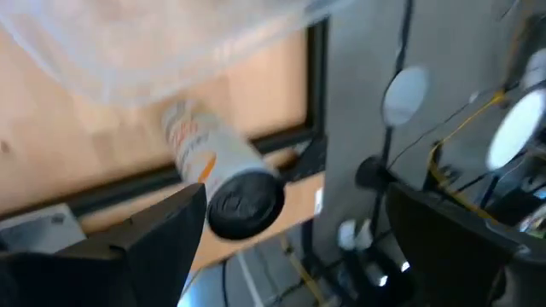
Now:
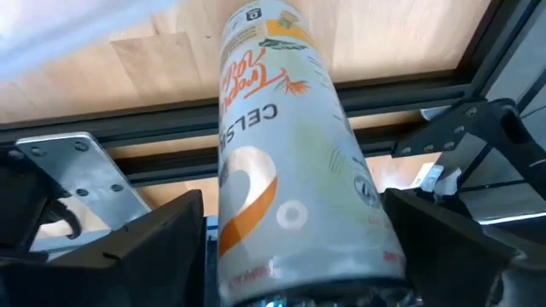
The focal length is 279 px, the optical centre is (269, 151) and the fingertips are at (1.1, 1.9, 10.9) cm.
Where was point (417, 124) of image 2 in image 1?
[298, 159]
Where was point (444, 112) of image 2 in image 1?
[308, 145]
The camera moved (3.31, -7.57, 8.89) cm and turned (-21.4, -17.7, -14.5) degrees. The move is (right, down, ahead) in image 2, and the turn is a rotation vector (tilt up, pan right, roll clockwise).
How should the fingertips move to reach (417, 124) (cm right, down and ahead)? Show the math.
Same point in image 1: (298, 159)
Lens distortion: small
Without the rotation = (298, 159) rotated by (21.4, 17.7, 14.5) degrees = (407, 68)
Disparity in y = 68 - 124 = -56 px
Pixels from centre = 68 - 151 = -83 px
Depth = (focal length * move down - pixels from centre * move ahead) / disparity = (279 * (-7.57) - (-83) * 8.89) / (-56) = (-2112.03 - (-737.87)) / (-56) = -1374.16 / (-56) = 24.5 cm
Right of the camera = (x - centre x) * depth / focal length = (417 - 269) * 24.5 / 279 = 13.0 cm
Down from the camera = (y - centre y) * depth / focal length = (124 - 151) * 24.5 / 279 = -2.4 cm
Offset = (right, down, depth) - fingertips = (13.0, -2.4, 24.5) - (1.1, 1.9, 10.9) = (11.9, -4.3, 13.6) cm
Between the fingers? no
